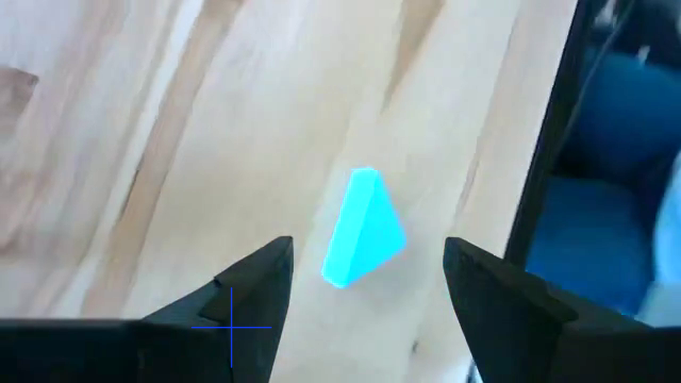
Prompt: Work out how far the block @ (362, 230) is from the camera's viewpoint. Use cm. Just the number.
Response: 17.5

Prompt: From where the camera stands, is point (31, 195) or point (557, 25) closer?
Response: point (31, 195)

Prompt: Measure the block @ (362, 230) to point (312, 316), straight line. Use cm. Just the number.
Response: 6.7

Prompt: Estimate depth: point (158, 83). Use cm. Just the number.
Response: 16.3

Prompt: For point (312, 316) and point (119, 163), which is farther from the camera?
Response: point (312, 316)

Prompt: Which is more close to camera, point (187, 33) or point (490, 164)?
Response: point (187, 33)

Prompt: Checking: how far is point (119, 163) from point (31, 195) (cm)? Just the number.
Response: 3.6

